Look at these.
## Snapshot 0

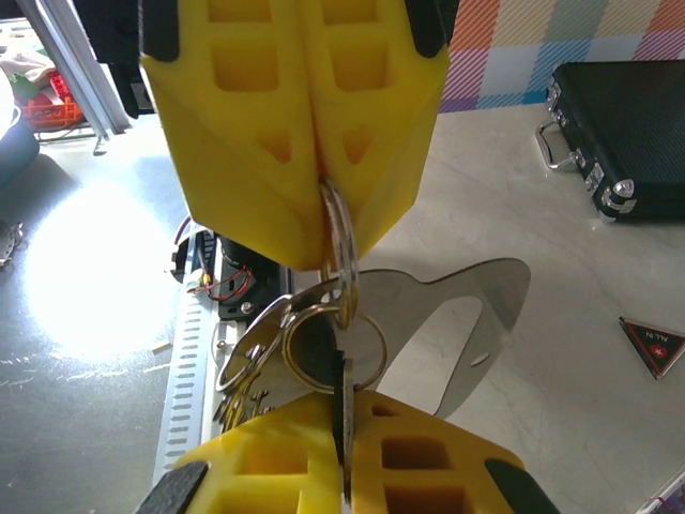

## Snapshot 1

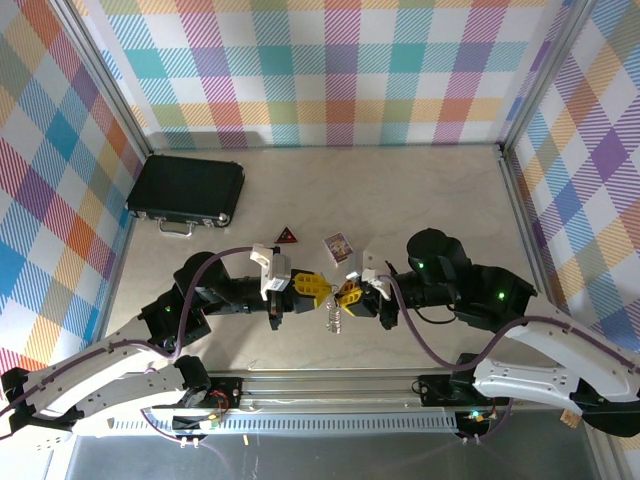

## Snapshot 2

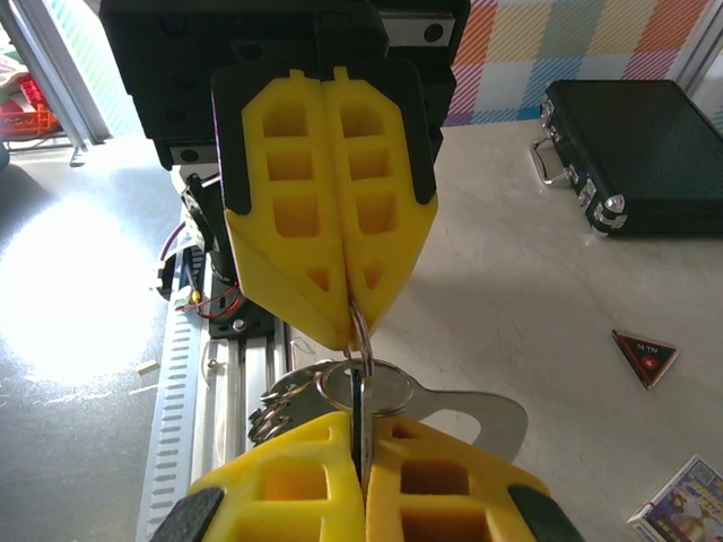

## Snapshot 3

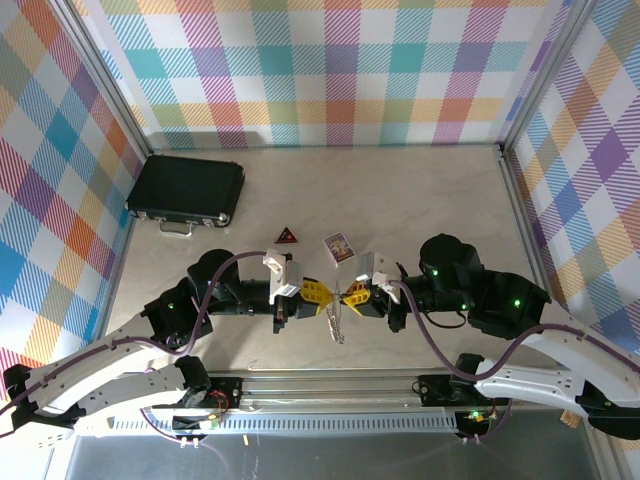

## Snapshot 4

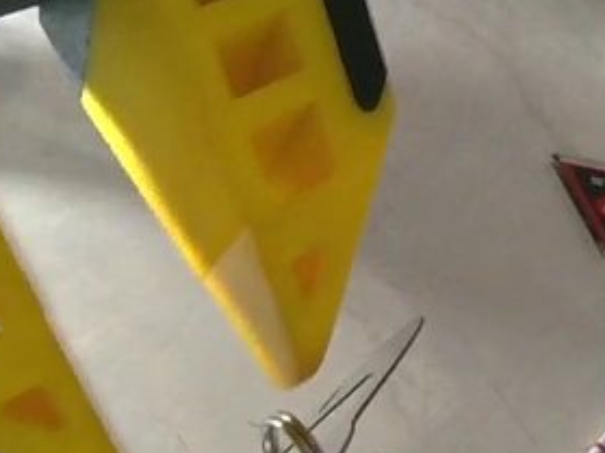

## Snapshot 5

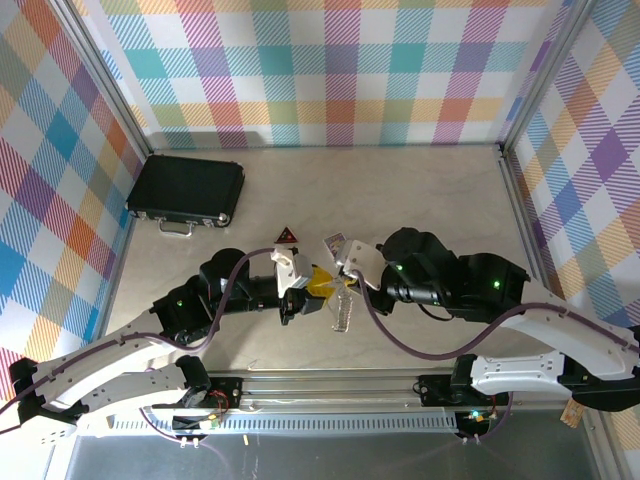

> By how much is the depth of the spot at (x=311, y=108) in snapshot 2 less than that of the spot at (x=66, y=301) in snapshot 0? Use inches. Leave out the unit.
15.7
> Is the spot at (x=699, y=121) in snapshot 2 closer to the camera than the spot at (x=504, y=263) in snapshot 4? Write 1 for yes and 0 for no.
0
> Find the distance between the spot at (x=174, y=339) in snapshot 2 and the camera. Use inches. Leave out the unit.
18.9
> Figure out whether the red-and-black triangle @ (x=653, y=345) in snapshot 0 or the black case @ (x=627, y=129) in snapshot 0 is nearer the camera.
red-and-black triangle
